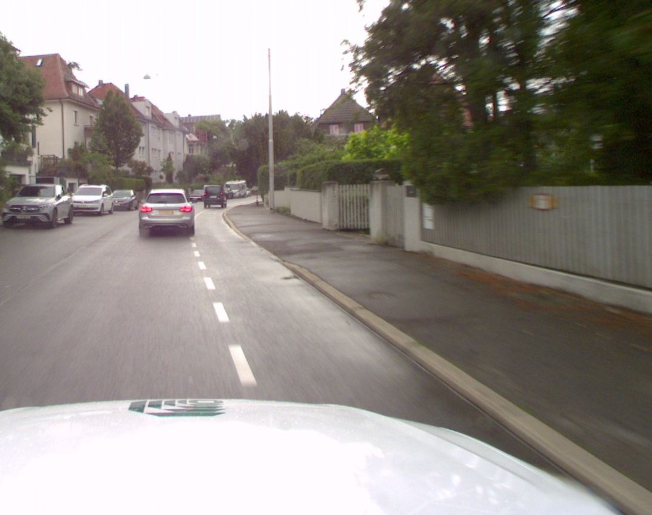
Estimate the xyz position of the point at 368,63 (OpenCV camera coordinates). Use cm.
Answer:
(70, -348, 1075)

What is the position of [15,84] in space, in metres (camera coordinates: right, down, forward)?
(-12.22, -6.65, 20.12)

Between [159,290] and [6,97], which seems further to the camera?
[6,97]

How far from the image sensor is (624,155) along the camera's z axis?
9.96m

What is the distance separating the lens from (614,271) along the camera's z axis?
7.24m

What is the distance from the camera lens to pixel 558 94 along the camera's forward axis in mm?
8256

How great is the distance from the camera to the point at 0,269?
9.23 meters

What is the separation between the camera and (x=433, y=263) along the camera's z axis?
9.93 metres

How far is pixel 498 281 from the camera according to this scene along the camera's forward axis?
8495mm

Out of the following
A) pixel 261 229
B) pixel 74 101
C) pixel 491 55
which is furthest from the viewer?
pixel 74 101

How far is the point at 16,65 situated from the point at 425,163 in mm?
19320

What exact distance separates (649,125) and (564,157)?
209 centimetres

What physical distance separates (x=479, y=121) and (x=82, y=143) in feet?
154

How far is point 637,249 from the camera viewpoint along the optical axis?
6918mm

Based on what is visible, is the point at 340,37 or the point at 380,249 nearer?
the point at 340,37

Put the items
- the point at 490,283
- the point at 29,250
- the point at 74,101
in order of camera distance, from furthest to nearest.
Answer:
the point at 74,101, the point at 29,250, the point at 490,283

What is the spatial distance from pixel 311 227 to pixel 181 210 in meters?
4.05

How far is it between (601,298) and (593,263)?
39cm

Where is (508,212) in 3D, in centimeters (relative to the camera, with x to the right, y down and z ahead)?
(235, -66, 895)

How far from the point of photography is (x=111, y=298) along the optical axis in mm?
7180

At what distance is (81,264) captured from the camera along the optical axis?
1006 centimetres

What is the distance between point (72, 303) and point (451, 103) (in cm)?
624

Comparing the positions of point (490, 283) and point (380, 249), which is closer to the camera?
point (490, 283)
